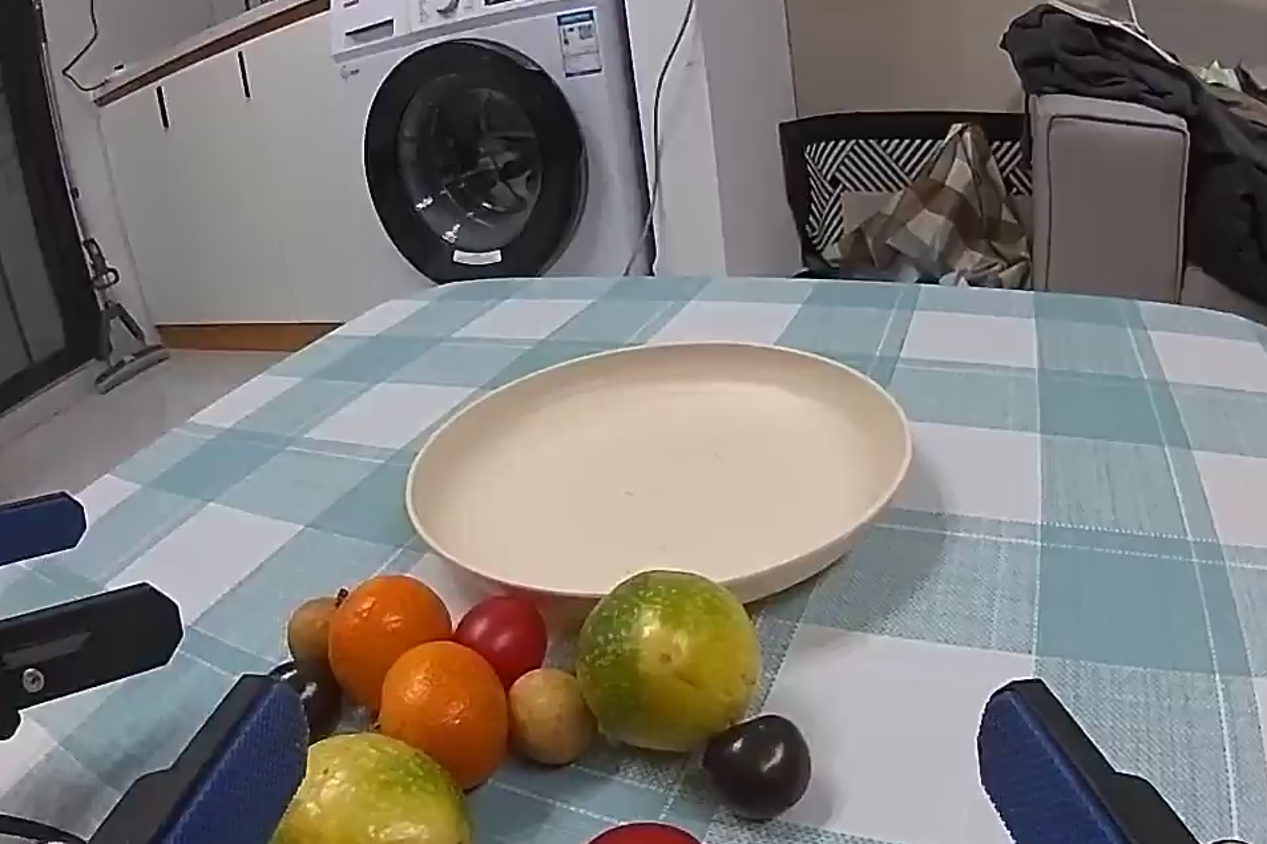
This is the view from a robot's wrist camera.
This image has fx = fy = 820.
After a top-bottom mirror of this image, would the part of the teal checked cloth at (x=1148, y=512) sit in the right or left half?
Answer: right
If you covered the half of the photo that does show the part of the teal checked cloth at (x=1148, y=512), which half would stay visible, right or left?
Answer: left
